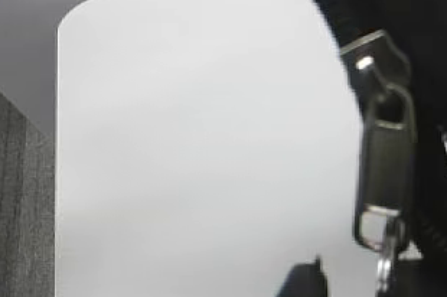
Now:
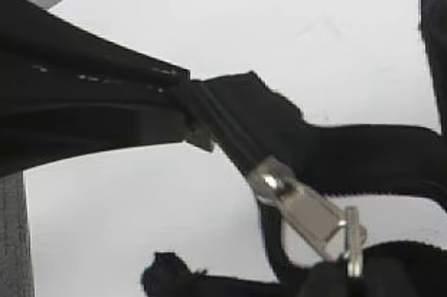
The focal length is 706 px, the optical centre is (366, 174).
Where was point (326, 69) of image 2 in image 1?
hidden
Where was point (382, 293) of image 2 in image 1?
on the gripper
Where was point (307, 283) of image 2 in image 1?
on the gripper
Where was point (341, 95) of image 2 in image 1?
hidden
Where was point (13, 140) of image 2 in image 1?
moved
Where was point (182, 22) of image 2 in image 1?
[239, 28]
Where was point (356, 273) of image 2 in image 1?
on the gripper
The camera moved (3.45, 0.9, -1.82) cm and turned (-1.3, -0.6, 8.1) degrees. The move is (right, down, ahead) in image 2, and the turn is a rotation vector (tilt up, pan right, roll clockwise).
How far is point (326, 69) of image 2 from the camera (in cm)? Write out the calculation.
Match in image 1: hidden, so can't triangulate
Estimated depth ≈ 41.6 cm
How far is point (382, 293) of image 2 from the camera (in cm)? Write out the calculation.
Match in image 1: it moves with the camera, so can't triangulate
Estimated depth ≈ 10.4 cm
